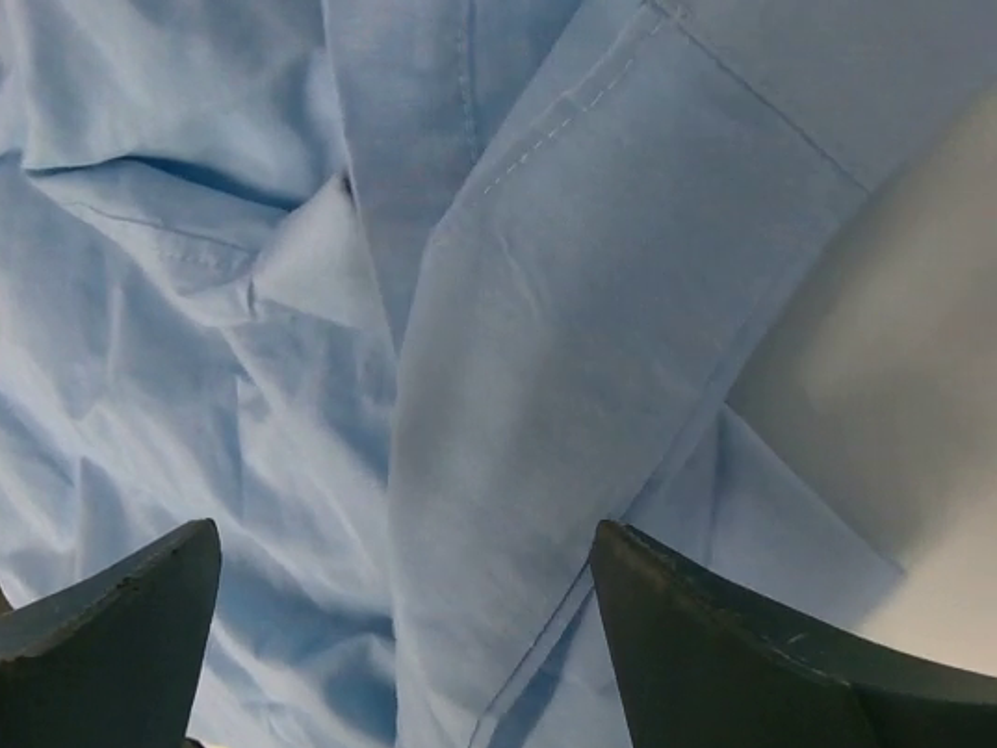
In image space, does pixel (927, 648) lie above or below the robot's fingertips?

Pixel (927, 648) appears below the robot's fingertips in the picture.

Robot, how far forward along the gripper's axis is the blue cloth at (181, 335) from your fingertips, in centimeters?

12.3 centimeters forward.

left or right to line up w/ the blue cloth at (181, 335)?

Pretty sure it's left.

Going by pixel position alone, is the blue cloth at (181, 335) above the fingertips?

Yes.

